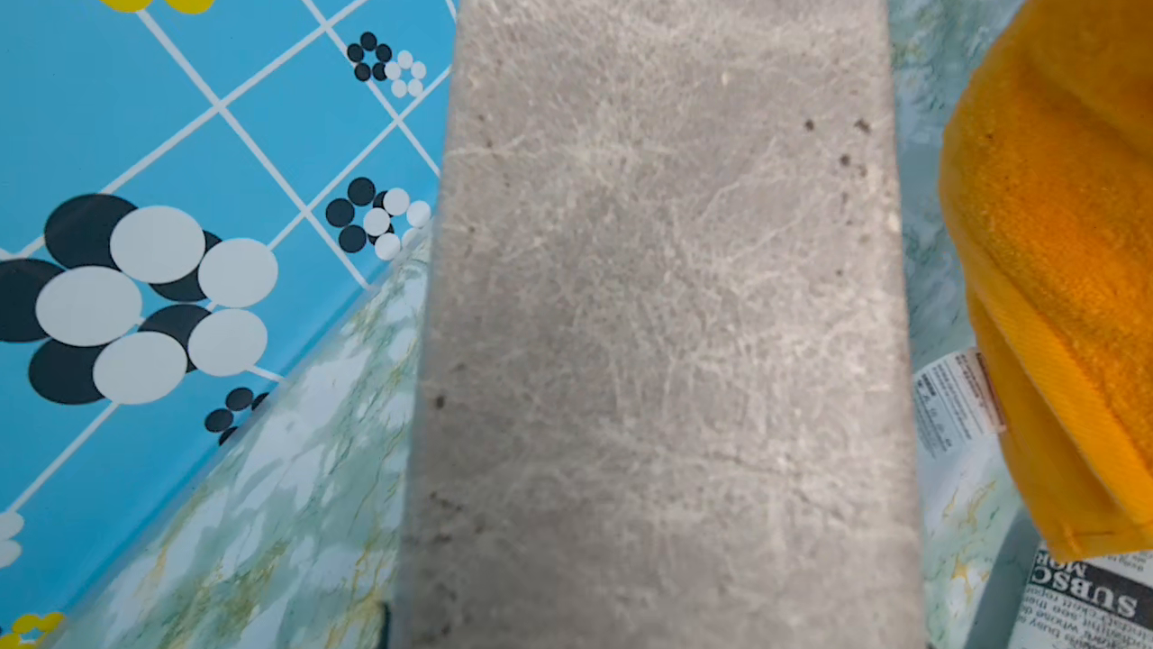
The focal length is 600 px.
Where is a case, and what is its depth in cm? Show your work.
Location: (667, 260)
Endpoints: (423, 337), (907, 337)
Size in pixels = 907 - 423 = 484 px
Actual size ~ 6.3 cm
Depth = focal length * actual size / size in pixels = 600 * 6.3 / 484 = 7.8 cm
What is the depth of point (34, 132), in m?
0.38
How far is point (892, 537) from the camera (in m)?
0.07
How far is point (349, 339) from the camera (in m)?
0.51
